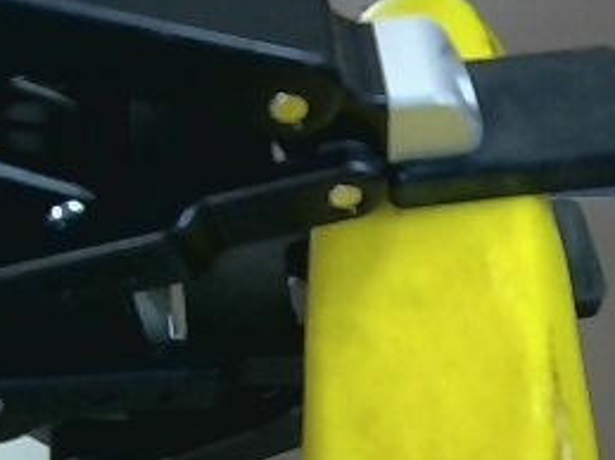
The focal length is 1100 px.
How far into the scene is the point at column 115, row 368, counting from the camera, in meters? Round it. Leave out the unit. 0.20
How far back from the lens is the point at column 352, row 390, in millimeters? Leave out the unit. 165
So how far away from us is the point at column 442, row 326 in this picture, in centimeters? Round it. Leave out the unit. 16
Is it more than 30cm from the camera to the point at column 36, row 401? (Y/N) N
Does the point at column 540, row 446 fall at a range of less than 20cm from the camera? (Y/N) Y
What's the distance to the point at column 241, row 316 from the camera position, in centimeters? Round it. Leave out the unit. 20
